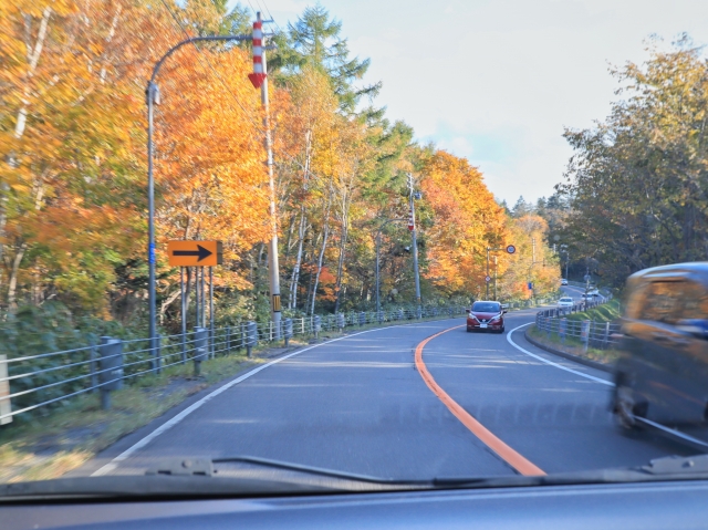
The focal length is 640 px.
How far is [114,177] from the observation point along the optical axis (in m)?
15.3

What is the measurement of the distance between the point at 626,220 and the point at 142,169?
1980 centimetres

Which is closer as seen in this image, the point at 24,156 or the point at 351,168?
the point at 24,156

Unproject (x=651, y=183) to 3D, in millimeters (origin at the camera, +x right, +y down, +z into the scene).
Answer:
(11185, -3083, 23984)

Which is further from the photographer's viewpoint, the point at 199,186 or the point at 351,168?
the point at 351,168

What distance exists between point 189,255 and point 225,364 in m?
2.84

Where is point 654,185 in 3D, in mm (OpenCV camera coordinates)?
(11333, -3005, 24031)

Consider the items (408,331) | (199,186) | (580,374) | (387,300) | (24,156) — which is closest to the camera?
(24,156)

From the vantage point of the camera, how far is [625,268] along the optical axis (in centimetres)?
3173

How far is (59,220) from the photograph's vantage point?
12164 millimetres

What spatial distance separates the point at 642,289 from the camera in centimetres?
760

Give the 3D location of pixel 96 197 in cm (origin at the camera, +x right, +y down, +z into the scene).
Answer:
(-567, -149, 1404)

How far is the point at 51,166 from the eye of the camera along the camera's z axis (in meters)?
12.4

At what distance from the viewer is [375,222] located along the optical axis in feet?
160

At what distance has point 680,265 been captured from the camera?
675cm

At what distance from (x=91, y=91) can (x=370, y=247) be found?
36.8 m

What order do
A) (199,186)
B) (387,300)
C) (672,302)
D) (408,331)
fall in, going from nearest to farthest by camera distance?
(672,302), (199,186), (408,331), (387,300)

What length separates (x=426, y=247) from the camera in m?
55.3

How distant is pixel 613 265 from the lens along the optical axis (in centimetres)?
3231

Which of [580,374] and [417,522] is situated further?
[580,374]

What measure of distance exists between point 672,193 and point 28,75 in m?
21.7

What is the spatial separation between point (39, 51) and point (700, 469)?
1281 cm

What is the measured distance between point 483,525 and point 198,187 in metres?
19.0
